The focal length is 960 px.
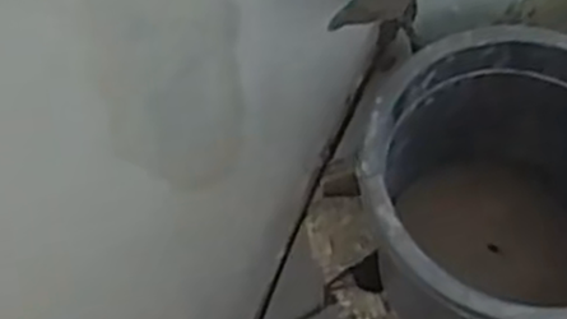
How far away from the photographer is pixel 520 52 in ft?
3.071

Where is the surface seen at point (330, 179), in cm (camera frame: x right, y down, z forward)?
(5.5, 2.3, 112.5)

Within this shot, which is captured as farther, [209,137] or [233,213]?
[233,213]

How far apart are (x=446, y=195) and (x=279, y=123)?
0.229 meters

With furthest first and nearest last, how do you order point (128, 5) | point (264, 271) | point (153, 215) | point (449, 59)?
point (264, 271)
point (153, 215)
point (449, 59)
point (128, 5)

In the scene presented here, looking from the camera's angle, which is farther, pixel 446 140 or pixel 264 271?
pixel 264 271

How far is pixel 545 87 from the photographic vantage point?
972mm

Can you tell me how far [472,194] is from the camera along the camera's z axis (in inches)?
42.27

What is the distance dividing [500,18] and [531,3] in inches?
1.54

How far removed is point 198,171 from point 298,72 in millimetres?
174

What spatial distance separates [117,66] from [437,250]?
479mm

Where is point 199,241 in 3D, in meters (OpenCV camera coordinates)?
(-0.101, 0.099, 1.166)

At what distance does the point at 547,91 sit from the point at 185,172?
38.0cm

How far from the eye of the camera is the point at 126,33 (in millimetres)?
769

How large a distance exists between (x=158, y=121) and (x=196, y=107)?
0.038 metres

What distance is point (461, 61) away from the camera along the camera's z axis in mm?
915

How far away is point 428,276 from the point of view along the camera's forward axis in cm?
79.8

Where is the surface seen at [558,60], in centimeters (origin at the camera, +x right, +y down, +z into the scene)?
(26.4, -9.5, 92.0)

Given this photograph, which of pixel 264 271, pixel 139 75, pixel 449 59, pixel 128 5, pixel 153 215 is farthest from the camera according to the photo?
pixel 264 271

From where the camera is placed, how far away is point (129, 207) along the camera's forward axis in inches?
40.21

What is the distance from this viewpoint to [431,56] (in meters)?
0.912

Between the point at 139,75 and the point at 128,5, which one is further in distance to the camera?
the point at 139,75

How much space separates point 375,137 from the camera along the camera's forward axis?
85.5 centimetres
